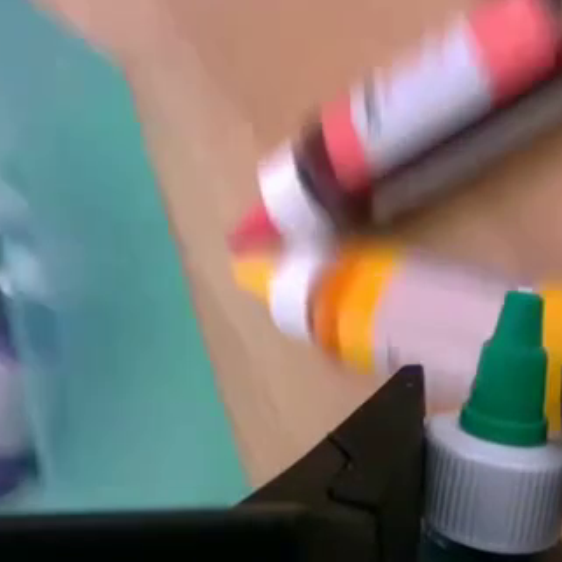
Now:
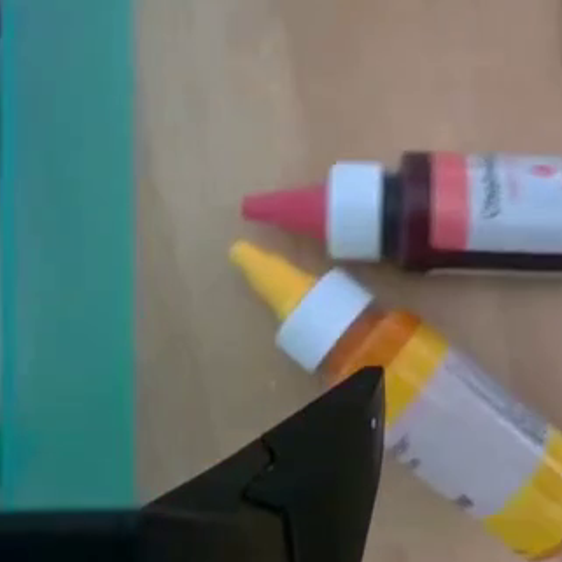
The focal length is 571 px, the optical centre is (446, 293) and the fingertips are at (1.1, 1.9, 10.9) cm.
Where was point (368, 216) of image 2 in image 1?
[293, 191]
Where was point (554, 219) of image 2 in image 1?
[430, 97]
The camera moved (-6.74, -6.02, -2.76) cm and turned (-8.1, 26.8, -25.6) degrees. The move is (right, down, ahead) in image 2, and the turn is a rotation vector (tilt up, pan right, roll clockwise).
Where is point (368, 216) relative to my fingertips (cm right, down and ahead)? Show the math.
Same point in image 1: (293, 191)
Lens distortion: small
Corrected for the turn = (293, 191) rotated by (8.1, -26.8, 25.6) degrees = (39, -81)
Parallax in x = 39 - 368 = -329 px
Pixels from centre = 39 - 446 = -407 px
Depth = (focal length × move right - pixels from centre × move ahead) / parallax = (571 × (-6.74) - (-407) × (-2.76)) / (-329) = (-3848.54 - 1123.32) / (-329) = -4971.86 / (-329) = 15.1 cm
Right of the camera = (x - centre x) × depth / focal length = (368 - 446) × 15.1 / 571 = -2.1 cm
Down from the camera = (y - centre y) × depth / focal length = (216 - 293) × 15.1 / 571 = -2.0 cm
From the fingertips = (right, down, depth) - fingertips = (-2.1, -2.0, 15.1) - (1.1, 1.9, 10.9) = (-3.2, -3.9, 4.2) cm
Would the fingertips close on that exact spot? no
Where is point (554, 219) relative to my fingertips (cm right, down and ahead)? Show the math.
Same point in image 1: (430, 97)
Lens distortion: small
Corrected for the turn = (430, 97) rotated by (8.1, -26.8, 25.6) degrees = (265, -71)
Parallax in y = -71 - 219 = -290 px
Pixels from centre = -71 - 293 = -364 px
Depth = (focal length × move down - pixels from centre × move ahead) / parallax = (571 × (-6.02) - (-364) × (-2.76)) / (-290) = (-3437.42 - 1004.64) / (-290) = -4442.06 / (-290) = 15.3 cm
Right of the camera = (x - centre x) × depth / focal length = (554 - 446) × 15.3 / 571 = 2.9 cm
Down from the camera = (y - centre y) × depth / focal length = (219 - 293) × 15.3 / 571 = -2.0 cm
From the fingertips = (right, down, depth) - fingertips = (2.9, -2.0, 15.3) - (1.1, 1.9, 10.9) = (1.8, -3.9, 4.4) cm
Would the fingertips close on that exact spot? no
